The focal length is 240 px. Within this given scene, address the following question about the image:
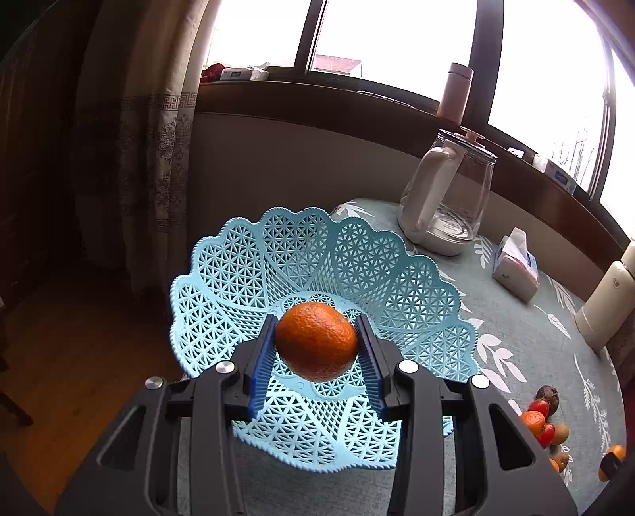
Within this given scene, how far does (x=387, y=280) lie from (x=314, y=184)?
18.45 inches

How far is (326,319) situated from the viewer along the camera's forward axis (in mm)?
103

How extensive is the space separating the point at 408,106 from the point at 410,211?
33.4 cm

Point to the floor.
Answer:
(79, 357)

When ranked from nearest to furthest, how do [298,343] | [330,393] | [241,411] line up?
[241,411] < [298,343] < [330,393]

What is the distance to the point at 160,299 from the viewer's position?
100.6 centimetres

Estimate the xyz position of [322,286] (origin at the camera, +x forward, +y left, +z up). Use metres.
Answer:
(0.233, -0.007, -0.025)

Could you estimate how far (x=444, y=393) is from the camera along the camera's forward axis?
0.064m

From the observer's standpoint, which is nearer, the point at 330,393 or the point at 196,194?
the point at 330,393

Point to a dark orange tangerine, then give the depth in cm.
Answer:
[316,341], 9.6 cm

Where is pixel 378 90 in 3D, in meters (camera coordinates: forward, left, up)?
(0.559, -0.182, 0.486)

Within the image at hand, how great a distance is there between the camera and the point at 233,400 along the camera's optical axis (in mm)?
63

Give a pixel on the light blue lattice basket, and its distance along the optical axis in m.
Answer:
(246, 262), 0.201 m

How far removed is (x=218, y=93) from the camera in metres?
0.595

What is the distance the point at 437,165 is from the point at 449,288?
17.0 centimetres

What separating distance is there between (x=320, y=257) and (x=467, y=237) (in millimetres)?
275

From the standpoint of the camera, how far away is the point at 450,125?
1.463 feet

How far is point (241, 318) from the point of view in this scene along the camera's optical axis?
0.582 feet

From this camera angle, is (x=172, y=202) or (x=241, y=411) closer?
(x=241, y=411)

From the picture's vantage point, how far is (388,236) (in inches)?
9.15
